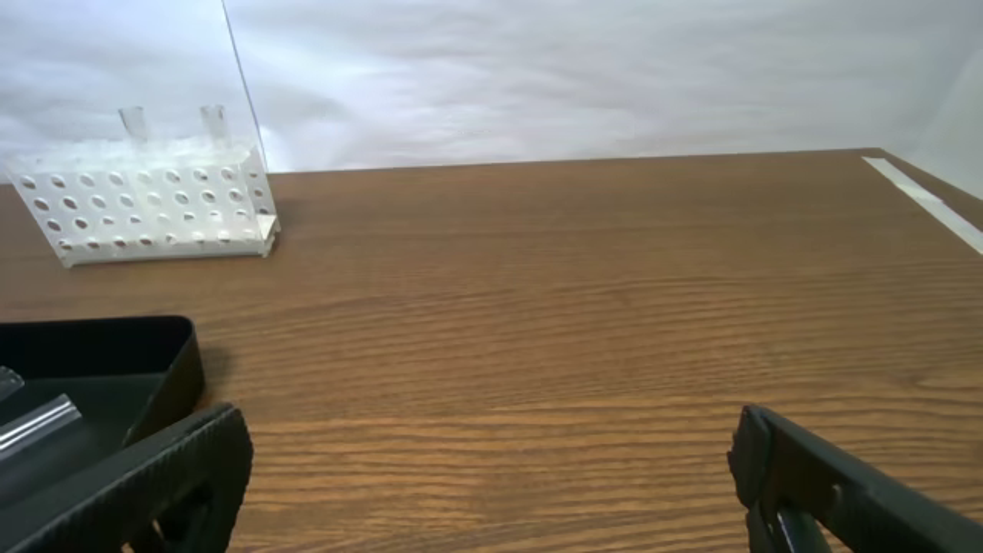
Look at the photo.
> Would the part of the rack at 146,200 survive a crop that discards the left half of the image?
No.
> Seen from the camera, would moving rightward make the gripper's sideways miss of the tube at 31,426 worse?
Yes.
